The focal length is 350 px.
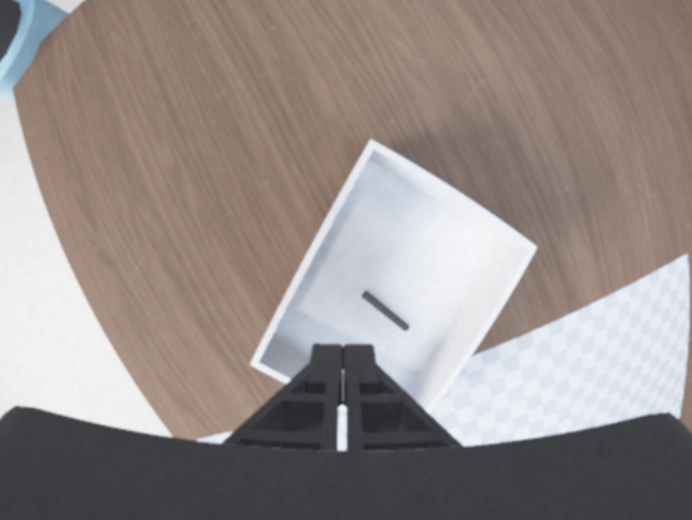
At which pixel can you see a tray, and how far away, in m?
(401, 270), 0.183 m

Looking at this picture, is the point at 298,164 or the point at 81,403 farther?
the point at 81,403

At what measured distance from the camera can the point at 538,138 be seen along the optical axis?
17.5 centimetres

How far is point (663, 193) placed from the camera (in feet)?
0.58

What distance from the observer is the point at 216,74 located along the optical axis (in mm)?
171

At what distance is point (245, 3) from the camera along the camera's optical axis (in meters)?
0.16

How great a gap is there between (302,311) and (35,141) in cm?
22.8

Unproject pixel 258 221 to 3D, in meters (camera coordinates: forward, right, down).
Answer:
(0.183, -0.046, -0.021)

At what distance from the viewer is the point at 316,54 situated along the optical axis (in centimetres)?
16.9

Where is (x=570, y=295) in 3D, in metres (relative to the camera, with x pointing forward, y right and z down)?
(0.188, 0.139, 0.019)

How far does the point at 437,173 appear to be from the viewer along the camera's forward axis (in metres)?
0.18

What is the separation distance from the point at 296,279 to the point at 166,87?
0.456 feet

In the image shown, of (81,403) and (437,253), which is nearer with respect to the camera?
(437,253)

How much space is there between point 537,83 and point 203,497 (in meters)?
0.23

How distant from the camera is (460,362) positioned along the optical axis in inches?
6.09

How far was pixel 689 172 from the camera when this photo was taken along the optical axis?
0.569 feet

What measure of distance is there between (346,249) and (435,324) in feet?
0.21

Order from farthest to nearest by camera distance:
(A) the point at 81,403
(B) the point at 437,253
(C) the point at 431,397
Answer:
(A) the point at 81,403 > (B) the point at 437,253 > (C) the point at 431,397
